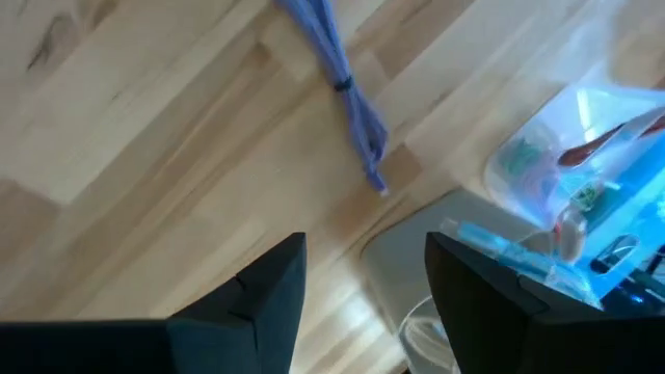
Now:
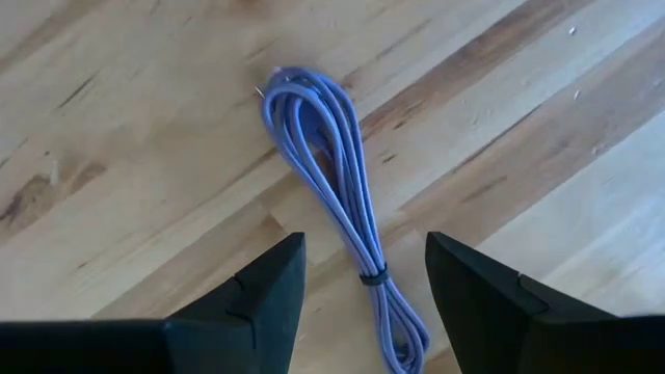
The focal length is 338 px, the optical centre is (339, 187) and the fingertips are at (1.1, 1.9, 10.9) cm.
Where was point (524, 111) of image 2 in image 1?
out of view
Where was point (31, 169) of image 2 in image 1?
[54, 9]
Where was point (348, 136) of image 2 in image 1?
out of view
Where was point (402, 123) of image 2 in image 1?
out of view
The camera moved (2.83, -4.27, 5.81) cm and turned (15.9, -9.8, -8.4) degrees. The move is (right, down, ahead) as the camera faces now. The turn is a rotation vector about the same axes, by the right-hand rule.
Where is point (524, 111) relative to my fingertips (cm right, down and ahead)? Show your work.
Match in image 1: out of view, so can't triangulate
Depth ~ 16.1 cm
Right of the camera = (x - centre x) * depth / focal length = (524 - 339) * 16.1 / 338 = 8.8 cm
Down from the camera = (y - centre y) * depth / focal length = (111 - 187) * 16.1 / 338 = -3.6 cm
From the fingertips = (right, down, depth) - fingertips = (8.8, -3.6, 16.1) - (1.1, 1.9, 10.9) = (7.7, -5.5, 5.2) cm
Between the fingers? no
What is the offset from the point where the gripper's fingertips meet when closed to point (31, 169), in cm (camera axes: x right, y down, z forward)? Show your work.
Match in image 1: (54, 9)
Lens distortion: small
Without the rotation = (54, 9) rotated by (-15.9, 9.8, 8.4) degrees = (179, 100)
Disparity in x = 179 - 31 = 148 px
Pixels from centre = 179 - 339 = -160 px
Depth = (focal length * move right - pixels from centre * move ahead) / disparity = (338 * 2.83 - (-160) * 5.81) / 148 = (956.54 - (-929.6)) / 148 = 1886.14 / 148 = 12.7 cm
Right of the camera = (x - centre x) * depth / focal length = (31 - 339) * 12.7 / 338 = -11.6 cm
Down from the camera = (y - centre y) * depth / focal length = (169 - 187) * 12.7 / 338 = -0.7 cm
From the fingertips = (right, down, depth) - fingertips = (-11.6, -0.7, 12.7) - (1.1, 1.9, 10.9) = (-12.7, -2.6, 1.8) cm
Between the fingers? no
